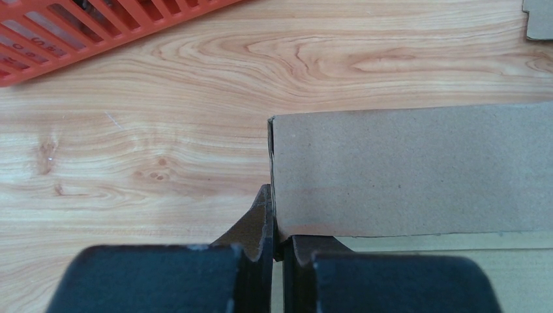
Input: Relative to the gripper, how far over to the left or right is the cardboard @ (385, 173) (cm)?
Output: The horizontal offset in the image from the tool tip to the cardboard @ (385, 173) is 3.7 centimeters right.
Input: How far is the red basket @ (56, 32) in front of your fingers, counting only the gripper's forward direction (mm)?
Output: For the fingertips to be even with the red basket @ (56, 32), the arm must advance 103 millimeters.
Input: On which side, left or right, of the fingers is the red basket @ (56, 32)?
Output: With the gripper as reference, the red basket @ (56, 32) sits to the left.
